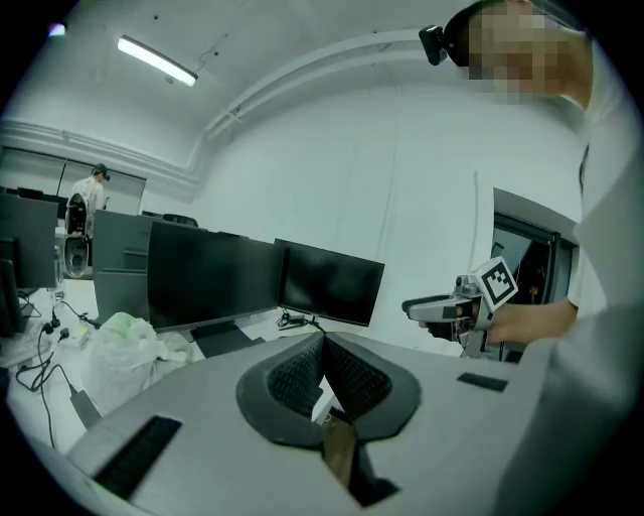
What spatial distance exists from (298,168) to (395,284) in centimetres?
117.9

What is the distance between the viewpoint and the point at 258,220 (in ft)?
4.56

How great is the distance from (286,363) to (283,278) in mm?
760

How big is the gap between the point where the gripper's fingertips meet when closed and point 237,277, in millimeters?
529

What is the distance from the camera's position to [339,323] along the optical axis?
88.7 cm

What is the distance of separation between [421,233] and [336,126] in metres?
1.11

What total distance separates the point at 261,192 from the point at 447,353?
1.91 meters

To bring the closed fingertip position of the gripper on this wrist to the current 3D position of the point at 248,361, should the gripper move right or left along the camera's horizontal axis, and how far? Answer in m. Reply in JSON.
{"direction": "left", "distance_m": 0.043}

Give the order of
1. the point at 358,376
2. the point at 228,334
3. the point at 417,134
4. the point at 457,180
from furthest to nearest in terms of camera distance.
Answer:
the point at 417,134, the point at 457,180, the point at 228,334, the point at 358,376

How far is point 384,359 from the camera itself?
62 mm

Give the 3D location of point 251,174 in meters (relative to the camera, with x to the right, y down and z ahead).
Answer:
(-0.834, -0.954, 1.548)

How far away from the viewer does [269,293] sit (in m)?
0.68

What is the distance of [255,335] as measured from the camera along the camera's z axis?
634mm

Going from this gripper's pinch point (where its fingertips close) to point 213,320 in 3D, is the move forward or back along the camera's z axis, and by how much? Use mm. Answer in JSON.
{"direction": "forward", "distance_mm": 337}

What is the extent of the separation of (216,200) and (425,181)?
2.52m

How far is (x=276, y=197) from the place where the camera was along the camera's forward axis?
4.240ft

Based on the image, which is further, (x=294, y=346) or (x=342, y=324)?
(x=342, y=324)

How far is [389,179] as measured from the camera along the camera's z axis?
2.744 feet

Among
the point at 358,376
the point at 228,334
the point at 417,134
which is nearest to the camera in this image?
the point at 358,376

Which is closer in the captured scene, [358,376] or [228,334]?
[358,376]

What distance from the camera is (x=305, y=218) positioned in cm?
111.3

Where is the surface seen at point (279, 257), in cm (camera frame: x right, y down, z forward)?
(-20.7, 0.3, 70.7)

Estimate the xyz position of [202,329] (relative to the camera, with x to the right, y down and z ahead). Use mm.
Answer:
(-488, 294, 489)

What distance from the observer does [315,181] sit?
110.0cm

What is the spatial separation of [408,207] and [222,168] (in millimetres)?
2690

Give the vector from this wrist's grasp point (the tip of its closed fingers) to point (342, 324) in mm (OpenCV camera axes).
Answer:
(114, 359, 773)

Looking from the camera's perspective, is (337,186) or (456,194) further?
(337,186)
